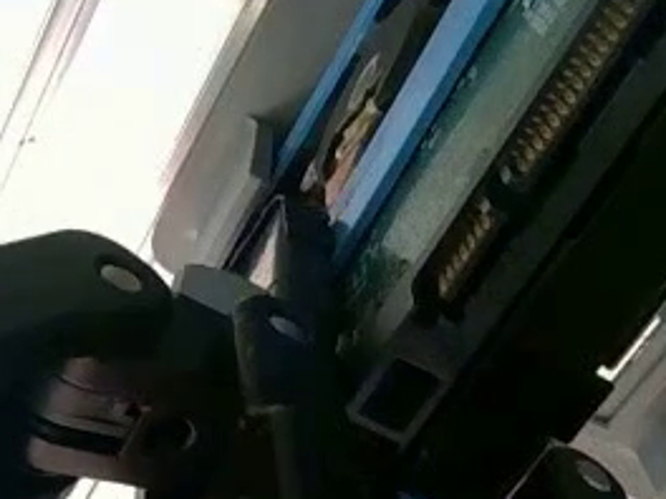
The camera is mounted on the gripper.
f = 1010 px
> Between point (435, 286) and point (31, 167), how far is it (mm)?
171 millimeters.
> Is point (31, 167) more distant from the camera than 100 millimeters? Write 1 for yes and 0 for no.
1
> point (571, 278) or point (647, 409) nearer to camera
Point (571, 278).
> Give the depth of point (614, 306) relative to the camera. Give it in mm.
107 millimeters.
> i need the depth for point (435, 286)
Give it in mm.
114 millimeters.
> Depth of point (298, 220) from the viewer (mm)?
164 millimeters.
